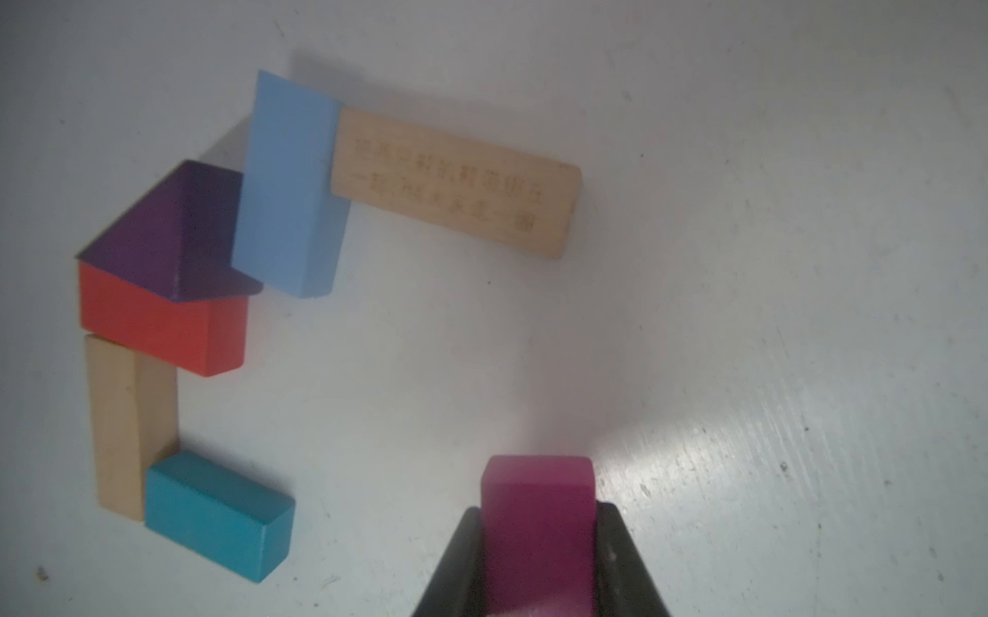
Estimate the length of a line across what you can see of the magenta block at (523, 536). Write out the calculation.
True span ≈ 2.4 cm
Endpoints: (483, 536), (593, 536)
Span in the image = 593 − 483 = 110 px
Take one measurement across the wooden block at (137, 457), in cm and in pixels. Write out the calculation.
True span ≈ 7.0 cm
Endpoints: (129, 349), (143, 519)
Span in the image = √((143 − 129)² + (519 − 349)²) = 171 px
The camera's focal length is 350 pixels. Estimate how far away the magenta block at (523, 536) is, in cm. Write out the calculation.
Distance from the camera = focal length × true span ÷ span in the image = 350 × 2.4 ÷ 110 = 7.6 cm
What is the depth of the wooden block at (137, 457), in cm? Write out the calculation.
Distance from the camera = focal length × true span ÷ span in the image = 350 × 7.0 ÷ 171 = 14.3 cm
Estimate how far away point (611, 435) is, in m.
0.12
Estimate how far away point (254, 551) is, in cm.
13.4
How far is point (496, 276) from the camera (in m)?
0.11
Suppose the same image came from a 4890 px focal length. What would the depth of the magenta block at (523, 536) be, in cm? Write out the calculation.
Distance from the camera = focal length × true span ÷ span in the image = 4890 × 2.4 ÷ 110 = 106.7 cm
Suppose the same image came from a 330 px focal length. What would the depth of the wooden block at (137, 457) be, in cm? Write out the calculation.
Distance from the camera = focal length × true span ÷ span in the image = 330 × 7.0 ÷ 171 = 13.5 cm
